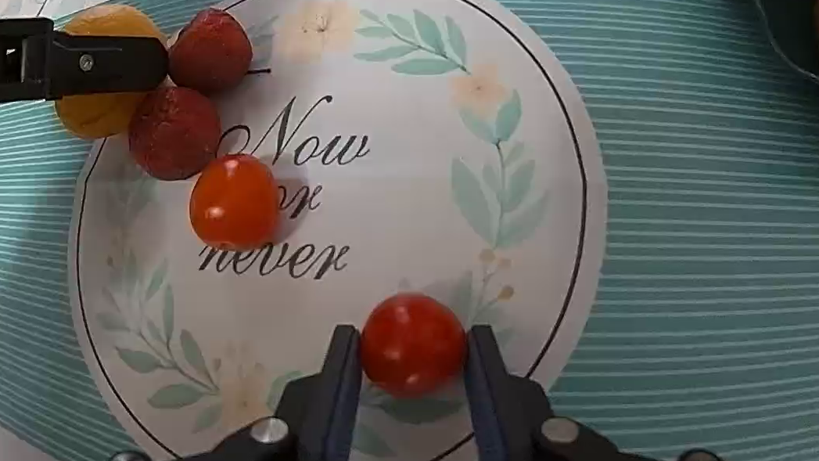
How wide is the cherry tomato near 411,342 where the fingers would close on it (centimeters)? About 2.6cm
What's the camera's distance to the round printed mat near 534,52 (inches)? About 6.0in
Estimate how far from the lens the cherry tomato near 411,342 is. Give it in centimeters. About 10.8cm
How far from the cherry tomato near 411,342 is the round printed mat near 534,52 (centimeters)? About 10.5cm
